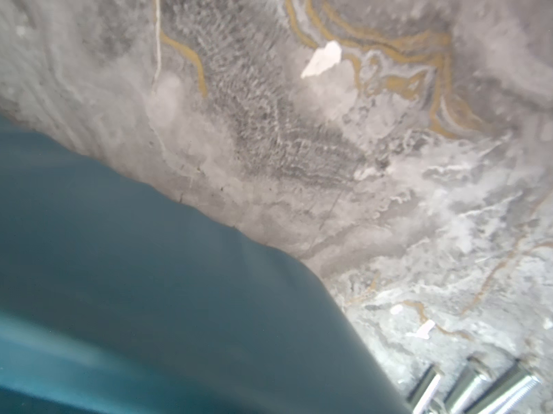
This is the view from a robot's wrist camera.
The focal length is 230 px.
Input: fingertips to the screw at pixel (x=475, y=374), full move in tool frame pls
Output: right by 0.112 metres / down by 0.031 metres / forward by 0.005 metres
